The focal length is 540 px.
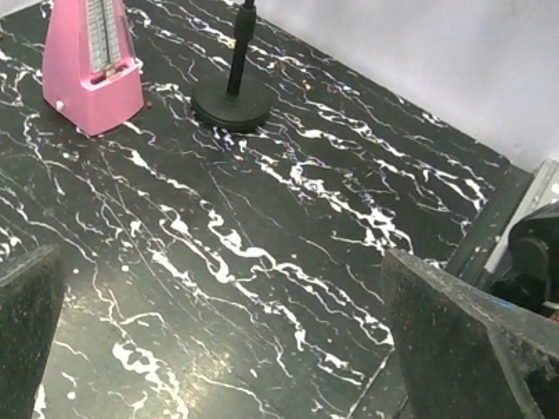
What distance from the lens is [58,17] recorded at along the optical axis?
0.58 m

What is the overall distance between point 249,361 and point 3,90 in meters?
0.47

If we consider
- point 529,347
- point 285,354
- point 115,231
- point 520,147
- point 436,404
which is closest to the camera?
point 529,347

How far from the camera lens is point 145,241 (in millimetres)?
572

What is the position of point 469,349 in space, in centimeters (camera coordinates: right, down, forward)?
(3.4, 2.5, 10.2)

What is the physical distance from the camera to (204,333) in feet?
1.71

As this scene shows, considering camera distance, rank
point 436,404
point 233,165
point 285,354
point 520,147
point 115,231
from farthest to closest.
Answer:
point 520,147 → point 233,165 → point 115,231 → point 285,354 → point 436,404

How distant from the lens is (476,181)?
75.4 centimetres

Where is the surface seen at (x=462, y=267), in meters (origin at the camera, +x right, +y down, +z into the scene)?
(0.210, 0.067, 0.649)

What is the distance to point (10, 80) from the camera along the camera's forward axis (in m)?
0.68

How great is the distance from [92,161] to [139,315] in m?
0.21

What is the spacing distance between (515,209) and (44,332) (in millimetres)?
713

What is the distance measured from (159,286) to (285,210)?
0.18m

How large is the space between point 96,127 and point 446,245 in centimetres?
44.5

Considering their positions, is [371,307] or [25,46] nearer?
[371,307]

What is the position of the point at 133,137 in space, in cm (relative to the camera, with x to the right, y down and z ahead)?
(-18.3, -9.0, 66.4)

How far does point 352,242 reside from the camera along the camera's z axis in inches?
25.08

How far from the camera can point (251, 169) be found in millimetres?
673

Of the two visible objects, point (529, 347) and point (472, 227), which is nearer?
point (529, 347)

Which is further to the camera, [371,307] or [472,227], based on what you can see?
[472,227]

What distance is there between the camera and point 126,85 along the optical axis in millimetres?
648

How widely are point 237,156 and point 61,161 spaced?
0.21 meters

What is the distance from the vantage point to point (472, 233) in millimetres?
693
